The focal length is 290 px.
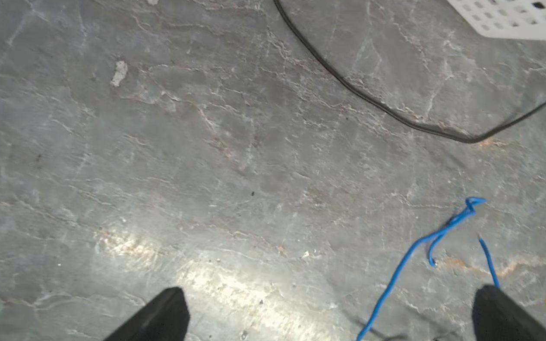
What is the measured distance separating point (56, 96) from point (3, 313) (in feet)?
0.384

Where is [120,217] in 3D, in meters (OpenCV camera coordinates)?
(-0.089, 0.025, 0.199)

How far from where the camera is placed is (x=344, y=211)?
0.214 m

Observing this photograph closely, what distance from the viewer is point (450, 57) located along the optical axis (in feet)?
0.678

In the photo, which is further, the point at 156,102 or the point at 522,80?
the point at 522,80

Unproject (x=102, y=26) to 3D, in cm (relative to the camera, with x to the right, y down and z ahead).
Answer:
(-9.6, -7.9, 18.2)

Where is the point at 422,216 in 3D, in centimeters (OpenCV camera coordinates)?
(12.1, 3.5, 22.2)

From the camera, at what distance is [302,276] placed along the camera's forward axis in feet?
0.714

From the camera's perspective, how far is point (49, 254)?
19.8 centimetres

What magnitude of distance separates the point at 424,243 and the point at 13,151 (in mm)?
275

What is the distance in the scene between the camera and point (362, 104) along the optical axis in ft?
0.671

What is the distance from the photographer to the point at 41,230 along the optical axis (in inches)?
7.69

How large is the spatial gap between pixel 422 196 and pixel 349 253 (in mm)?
72

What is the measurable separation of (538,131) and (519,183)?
4.8cm

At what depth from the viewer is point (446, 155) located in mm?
218

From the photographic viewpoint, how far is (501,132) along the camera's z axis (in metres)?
0.221

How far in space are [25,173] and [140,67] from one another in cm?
8.2

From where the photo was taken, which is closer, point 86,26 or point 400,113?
point 86,26

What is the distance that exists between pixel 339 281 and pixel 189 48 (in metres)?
0.184

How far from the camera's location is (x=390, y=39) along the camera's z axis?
200mm

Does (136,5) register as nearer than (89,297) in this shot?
Yes
